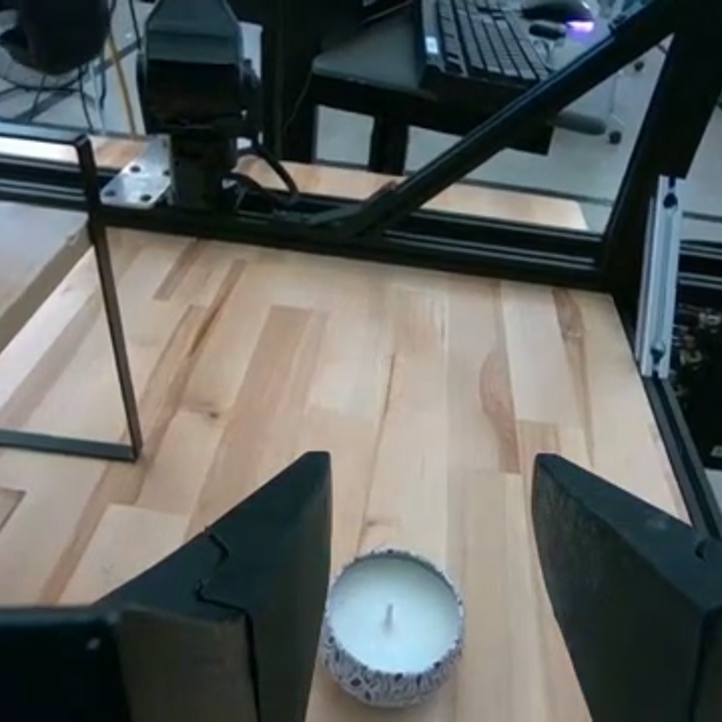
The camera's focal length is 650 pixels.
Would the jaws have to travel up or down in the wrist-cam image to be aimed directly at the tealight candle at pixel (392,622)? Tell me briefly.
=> Down, in its own frame.
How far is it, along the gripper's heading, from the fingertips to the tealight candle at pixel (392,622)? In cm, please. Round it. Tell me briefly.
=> Roughly 12 cm.
